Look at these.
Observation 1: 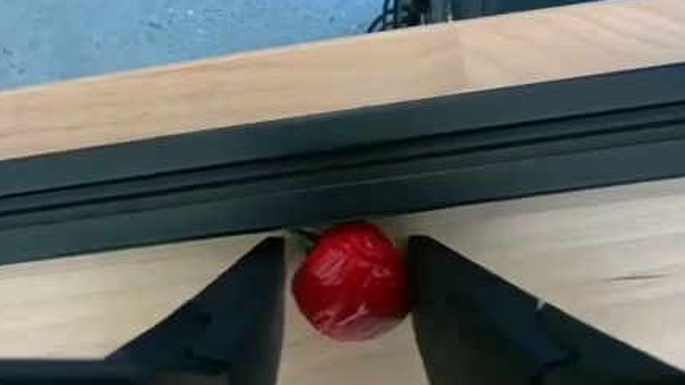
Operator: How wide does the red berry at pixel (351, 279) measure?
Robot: 2.1 centimeters
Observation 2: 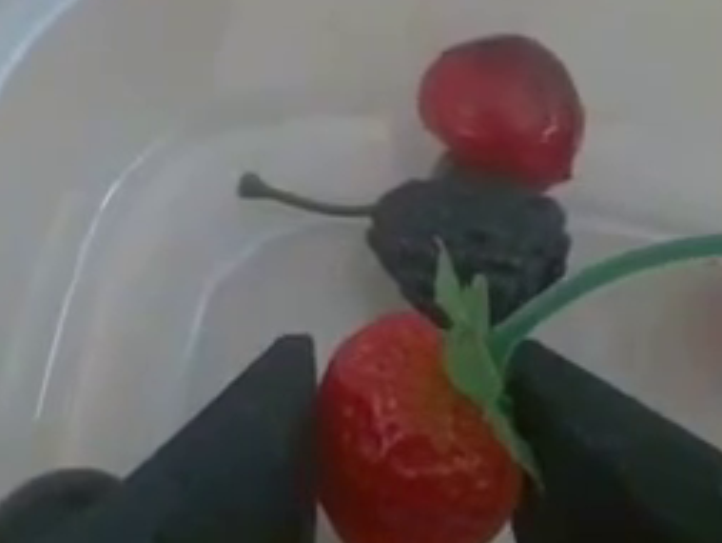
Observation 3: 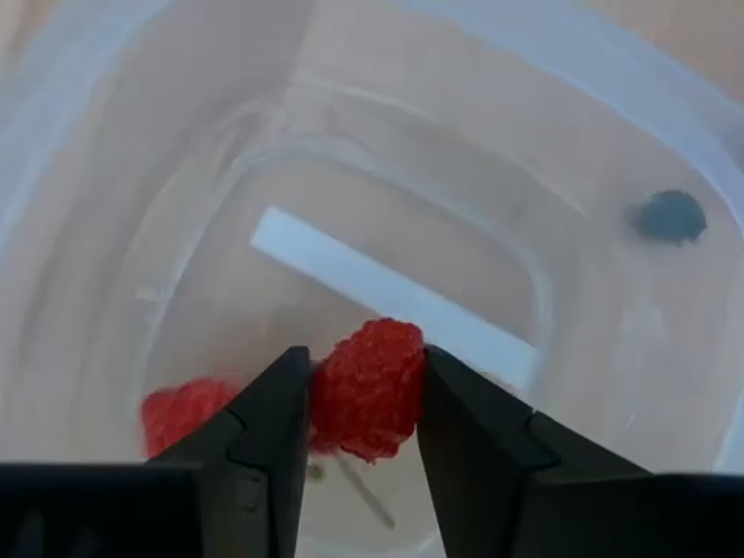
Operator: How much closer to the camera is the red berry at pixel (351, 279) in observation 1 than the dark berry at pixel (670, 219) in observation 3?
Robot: 4.8 centimeters
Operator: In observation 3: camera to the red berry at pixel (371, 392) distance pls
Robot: 9.3 centimeters
